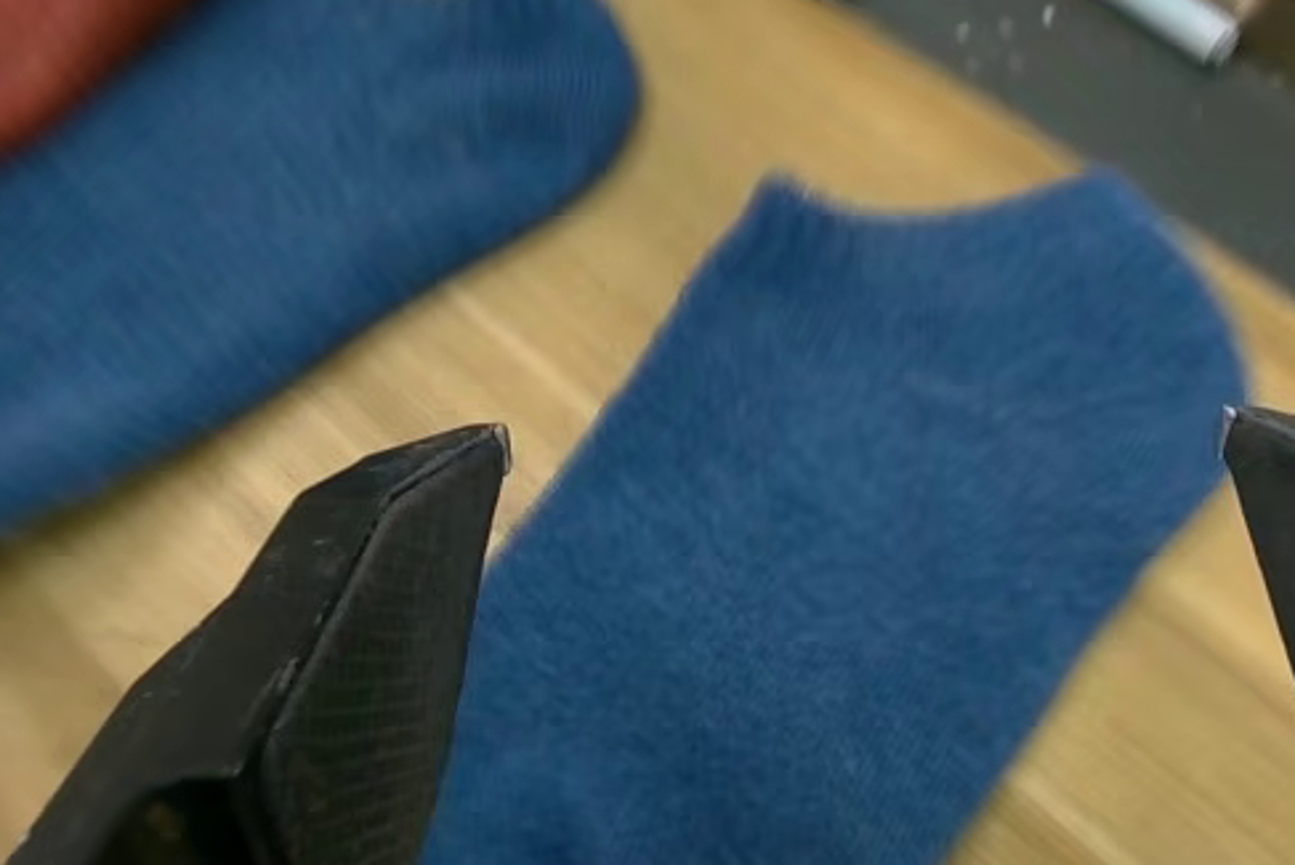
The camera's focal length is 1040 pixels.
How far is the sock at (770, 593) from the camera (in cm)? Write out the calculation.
Actual span ≈ 8.6 cm
Opposite edges: (575, 459), (1009, 757)
Span in the image = √((1009 − 575)² + (757 − 459)²) = 526 px
Depth = focal length × actual span / span in the image = 1040 × 8.6 / 526 = 17.0 cm
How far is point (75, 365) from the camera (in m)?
0.17
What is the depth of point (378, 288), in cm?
19.7
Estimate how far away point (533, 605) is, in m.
0.16
